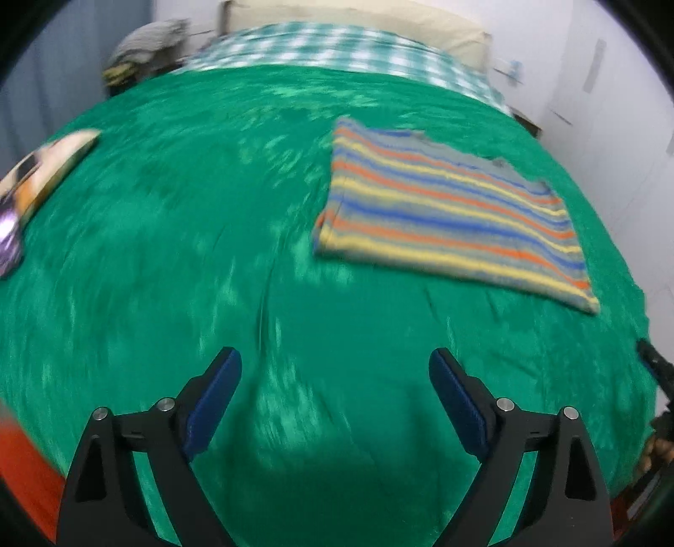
Query: Find the depth of the spot at pixel (257, 379).
Result: approximately 130 mm
Query: Which is the more distant of the spot at pixel (397, 321) and the spot at pixel (217, 431)?
Result: the spot at pixel (397, 321)
Query: What's the camera depth reading for the spot at pixel (535, 169)?
Result: approximately 391 mm
Query: What is the depth value of the spot at pixel (343, 153)?
Result: approximately 260 mm
Query: Which is farther away in this picture, the spot at pixel (398, 195) or the spot at pixel (369, 334)?
Result: the spot at pixel (398, 195)
Query: Using depth, how far is the spot at pixel (397, 321) from the spot at pixel (217, 431)?
Result: approximately 125 mm
